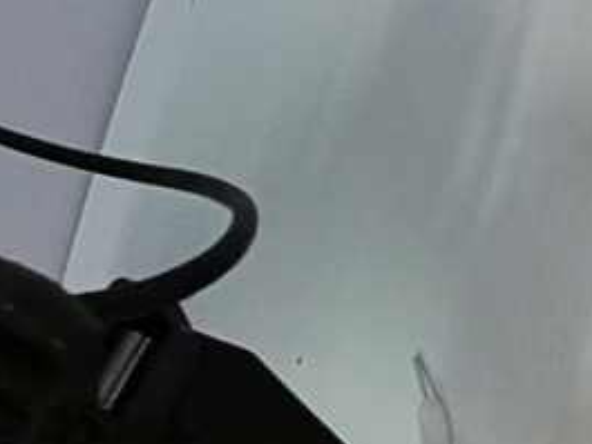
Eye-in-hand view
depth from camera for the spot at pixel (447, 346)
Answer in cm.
26.0
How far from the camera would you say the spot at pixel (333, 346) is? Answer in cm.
31.1
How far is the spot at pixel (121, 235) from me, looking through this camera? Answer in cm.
52.8
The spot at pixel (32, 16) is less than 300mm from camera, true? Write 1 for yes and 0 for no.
0
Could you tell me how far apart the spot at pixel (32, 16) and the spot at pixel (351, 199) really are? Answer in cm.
37.3
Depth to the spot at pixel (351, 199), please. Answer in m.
0.324
